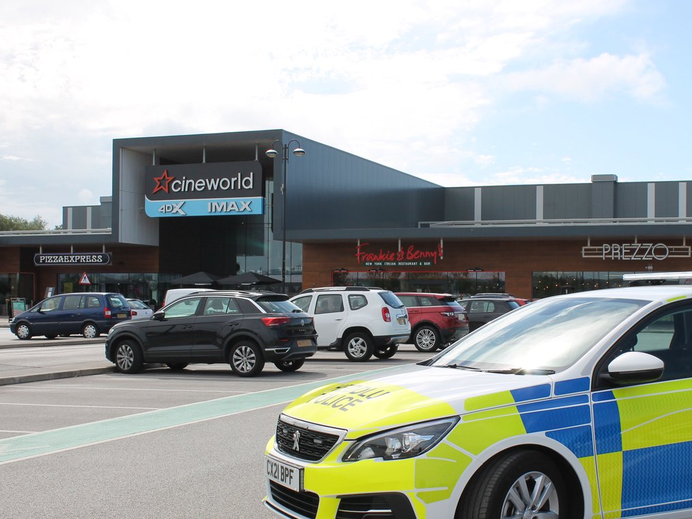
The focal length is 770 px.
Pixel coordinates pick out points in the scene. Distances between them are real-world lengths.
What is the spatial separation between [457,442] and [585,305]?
1.67 metres

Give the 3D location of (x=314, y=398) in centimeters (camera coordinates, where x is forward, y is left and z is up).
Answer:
(488, 20, -88)

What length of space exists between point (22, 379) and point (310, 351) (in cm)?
544

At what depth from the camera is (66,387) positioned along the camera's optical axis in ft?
44.6

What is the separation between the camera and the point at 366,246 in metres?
38.8

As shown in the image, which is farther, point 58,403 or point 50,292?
point 50,292

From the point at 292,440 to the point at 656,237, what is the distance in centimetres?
3347

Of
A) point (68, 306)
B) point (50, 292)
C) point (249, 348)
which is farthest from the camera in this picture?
point (50, 292)

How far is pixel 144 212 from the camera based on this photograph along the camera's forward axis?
4487cm

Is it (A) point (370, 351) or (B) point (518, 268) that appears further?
(B) point (518, 268)

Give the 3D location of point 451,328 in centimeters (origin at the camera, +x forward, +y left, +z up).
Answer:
(2187, -299, -196)

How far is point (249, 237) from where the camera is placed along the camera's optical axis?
52146mm

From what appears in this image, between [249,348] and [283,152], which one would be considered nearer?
[249,348]

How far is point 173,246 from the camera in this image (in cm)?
4792

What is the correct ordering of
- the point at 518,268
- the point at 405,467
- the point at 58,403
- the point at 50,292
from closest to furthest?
the point at 405,467
the point at 58,403
the point at 518,268
the point at 50,292

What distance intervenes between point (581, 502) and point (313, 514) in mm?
1444

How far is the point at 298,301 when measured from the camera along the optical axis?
65.0 ft

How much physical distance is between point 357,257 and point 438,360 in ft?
111

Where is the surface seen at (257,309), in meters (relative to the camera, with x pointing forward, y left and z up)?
(14.92, 1.72, -0.98)

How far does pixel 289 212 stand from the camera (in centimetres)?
3914

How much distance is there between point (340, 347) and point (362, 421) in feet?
50.0

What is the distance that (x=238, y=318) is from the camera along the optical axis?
14896mm

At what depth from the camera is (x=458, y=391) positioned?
4226 mm
